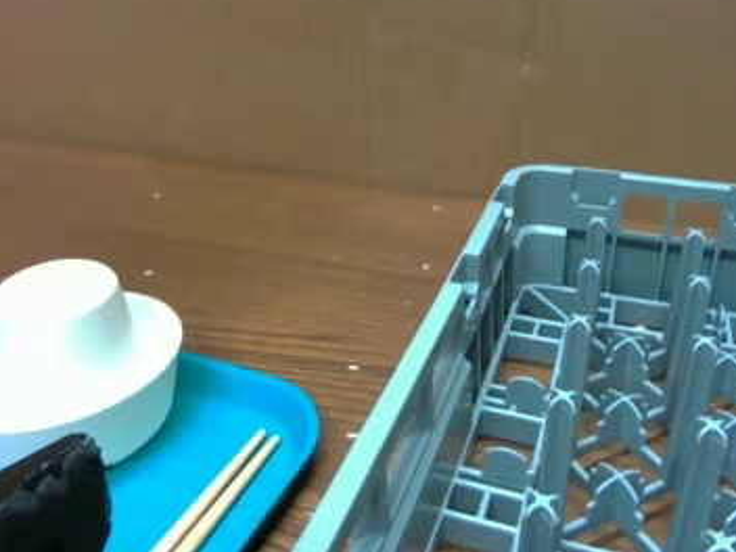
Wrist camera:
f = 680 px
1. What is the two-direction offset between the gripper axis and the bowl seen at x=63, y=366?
left 17.3 cm, down 12.3 cm
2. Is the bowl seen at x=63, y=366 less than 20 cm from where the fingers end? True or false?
false
